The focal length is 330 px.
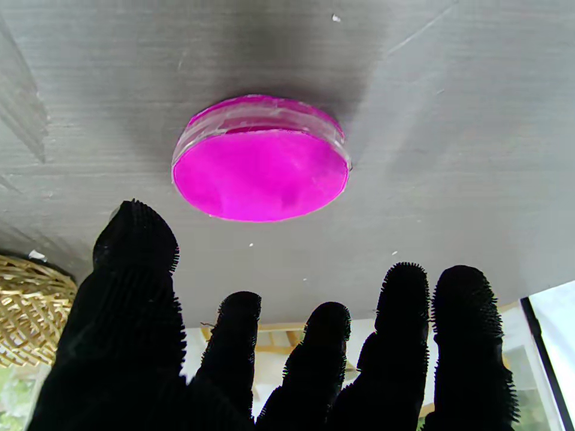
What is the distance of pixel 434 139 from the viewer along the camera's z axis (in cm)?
18.0

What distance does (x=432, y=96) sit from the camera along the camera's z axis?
0.152 meters

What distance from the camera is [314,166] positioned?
0.536 ft

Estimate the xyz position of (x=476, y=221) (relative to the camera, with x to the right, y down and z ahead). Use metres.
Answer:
(0.163, 0.006, 0.286)

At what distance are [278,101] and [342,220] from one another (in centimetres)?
14.0

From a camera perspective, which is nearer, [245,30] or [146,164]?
[245,30]

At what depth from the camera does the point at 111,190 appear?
0.656ft

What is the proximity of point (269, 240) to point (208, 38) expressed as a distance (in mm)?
191

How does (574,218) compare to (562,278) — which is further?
(562,278)

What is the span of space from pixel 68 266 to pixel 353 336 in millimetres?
541

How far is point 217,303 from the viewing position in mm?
501

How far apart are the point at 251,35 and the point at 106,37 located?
0.166 feet

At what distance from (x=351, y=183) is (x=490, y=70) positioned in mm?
95

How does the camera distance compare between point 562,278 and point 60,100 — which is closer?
point 60,100

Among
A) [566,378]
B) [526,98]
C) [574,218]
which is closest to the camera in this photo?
[526,98]

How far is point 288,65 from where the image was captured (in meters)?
0.131

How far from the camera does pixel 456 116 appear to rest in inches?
6.49

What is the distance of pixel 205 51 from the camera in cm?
12.3

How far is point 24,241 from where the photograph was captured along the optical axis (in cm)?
25.6

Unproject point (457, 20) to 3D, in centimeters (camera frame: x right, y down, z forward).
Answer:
(6.0, -6.9, 12.0)

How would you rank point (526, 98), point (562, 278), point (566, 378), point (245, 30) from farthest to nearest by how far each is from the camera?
point (566, 378) > point (562, 278) > point (526, 98) > point (245, 30)

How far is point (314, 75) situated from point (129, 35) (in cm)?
7.0

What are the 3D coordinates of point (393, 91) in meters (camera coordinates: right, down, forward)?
(0.047, -0.054, 0.148)
